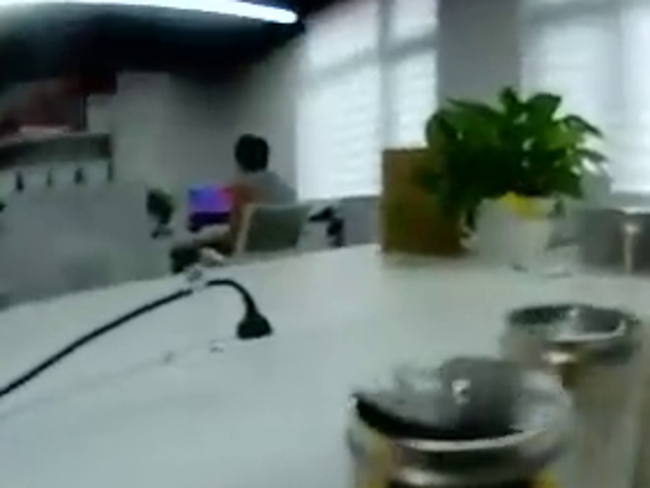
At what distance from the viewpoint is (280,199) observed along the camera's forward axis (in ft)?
8.845

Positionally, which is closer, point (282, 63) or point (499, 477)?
point (499, 477)

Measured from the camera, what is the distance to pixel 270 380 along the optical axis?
351 millimetres

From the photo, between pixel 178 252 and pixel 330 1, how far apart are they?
258.9cm

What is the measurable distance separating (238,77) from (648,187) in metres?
4.613

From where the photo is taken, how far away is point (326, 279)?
2.725ft

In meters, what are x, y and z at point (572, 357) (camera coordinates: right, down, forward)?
(0.066, 0.030, 0.114)

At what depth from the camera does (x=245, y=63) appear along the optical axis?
5262mm

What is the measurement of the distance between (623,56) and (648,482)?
8.561 ft

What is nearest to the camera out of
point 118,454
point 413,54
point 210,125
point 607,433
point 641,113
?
point 607,433

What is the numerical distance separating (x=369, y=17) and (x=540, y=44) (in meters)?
1.597

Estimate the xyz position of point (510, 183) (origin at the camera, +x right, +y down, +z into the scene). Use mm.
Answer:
(363, -129, 907)

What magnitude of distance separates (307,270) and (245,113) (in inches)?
183.42

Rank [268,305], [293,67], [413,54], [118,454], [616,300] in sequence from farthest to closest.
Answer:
[293,67], [413,54], [268,305], [118,454], [616,300]

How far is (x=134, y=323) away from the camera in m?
0.591

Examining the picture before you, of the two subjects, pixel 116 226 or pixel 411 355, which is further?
pixel 116 226

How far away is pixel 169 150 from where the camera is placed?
5075 millimetres

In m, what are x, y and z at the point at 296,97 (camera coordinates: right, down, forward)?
(-0.328, -1.381, 4.458)

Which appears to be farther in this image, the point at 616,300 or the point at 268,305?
the point at 268,305

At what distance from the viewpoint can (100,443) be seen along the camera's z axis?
25.7cm

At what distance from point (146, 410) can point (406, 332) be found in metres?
0.258

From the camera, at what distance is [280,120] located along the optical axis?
469.0 centimetres

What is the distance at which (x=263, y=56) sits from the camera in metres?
4.923
